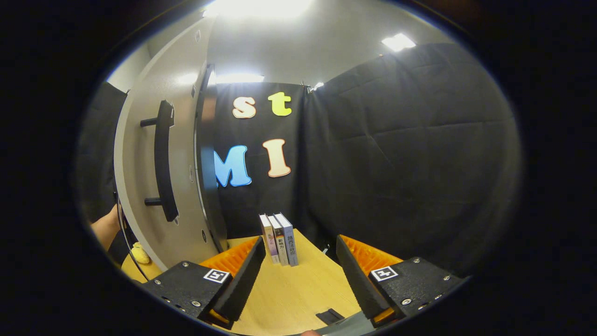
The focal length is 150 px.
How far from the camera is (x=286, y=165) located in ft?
3.384

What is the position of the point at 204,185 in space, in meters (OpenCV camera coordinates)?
(-0.291, 0.048, 0.394)

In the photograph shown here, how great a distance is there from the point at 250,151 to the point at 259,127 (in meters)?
0.210

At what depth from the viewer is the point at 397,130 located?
1.983 feet

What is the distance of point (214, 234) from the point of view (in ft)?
1.285

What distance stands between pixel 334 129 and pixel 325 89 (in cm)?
43.3

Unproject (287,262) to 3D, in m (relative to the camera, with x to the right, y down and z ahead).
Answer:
(-0.048, 0.429, 0.512)

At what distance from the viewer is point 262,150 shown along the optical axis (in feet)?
3.229

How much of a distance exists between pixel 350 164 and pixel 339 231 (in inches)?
18.99

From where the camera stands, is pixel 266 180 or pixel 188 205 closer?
pixel 188 205

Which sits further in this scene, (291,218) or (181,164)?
(291,218)

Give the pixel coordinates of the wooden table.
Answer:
[289, 298]

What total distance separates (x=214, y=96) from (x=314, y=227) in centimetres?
114.7

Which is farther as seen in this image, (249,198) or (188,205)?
(249,198)

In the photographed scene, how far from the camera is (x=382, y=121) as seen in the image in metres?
0.665

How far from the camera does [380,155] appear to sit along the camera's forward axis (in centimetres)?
68.7

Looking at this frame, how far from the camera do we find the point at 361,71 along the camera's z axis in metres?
0.735

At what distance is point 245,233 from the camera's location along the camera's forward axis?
90.7cm
